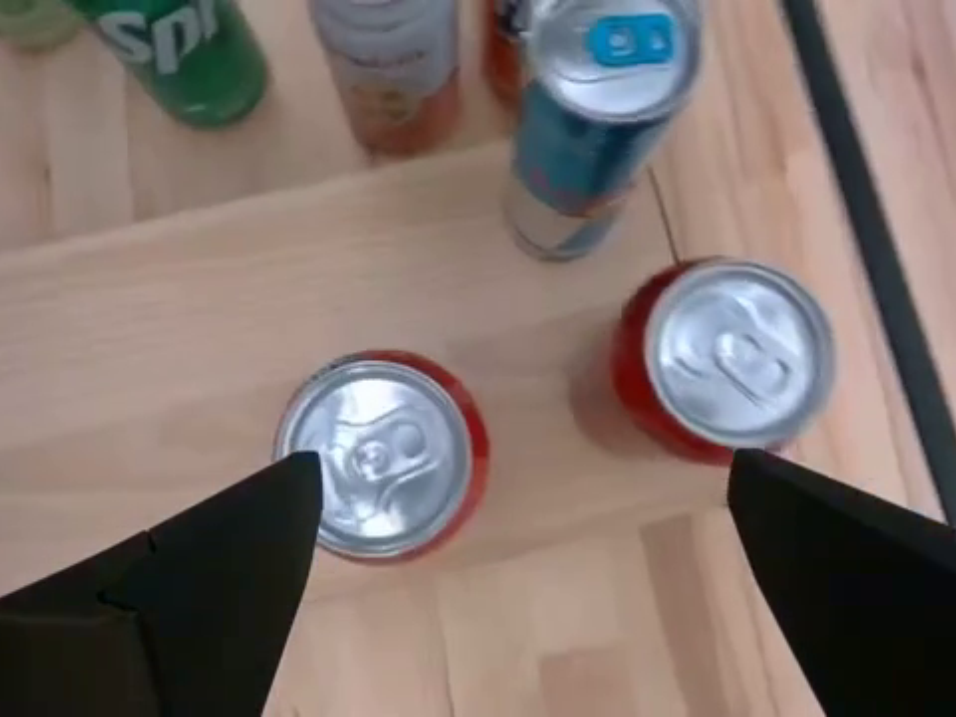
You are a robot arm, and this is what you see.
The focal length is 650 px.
(1) The red can at (379, 457), left or right of the fingertips, and how much?
A) left by 3.7 cm B) right by 3.7 cm
Solution: A
(2) How big is the sideways gap from the hand to the blue can at (608, 100), and which way?
A) right by 2.8 cm B) left by 2.8 cm
Solution: A
(3) Up or down in my own frame, to aim at the blue can at (608, 100)?
A) up B) down
Solution: A
(4) Report the distance the red can at (379, 457) lies ahead of the fingertips along the gripper's heading.
A) 6.5 cm B) 3.2 cm
Solution: A
